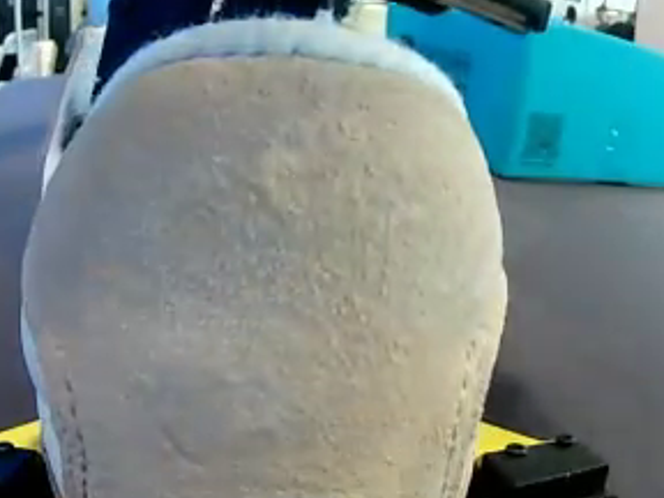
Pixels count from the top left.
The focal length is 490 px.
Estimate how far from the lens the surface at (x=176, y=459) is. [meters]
0.056 meters
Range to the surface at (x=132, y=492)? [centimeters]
5.6 centimeters
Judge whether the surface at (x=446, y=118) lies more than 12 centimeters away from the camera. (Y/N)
N
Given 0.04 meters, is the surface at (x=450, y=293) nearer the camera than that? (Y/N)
N
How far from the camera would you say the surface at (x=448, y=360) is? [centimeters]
6.4 centimeters
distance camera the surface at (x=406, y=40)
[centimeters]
58.0 centimeters
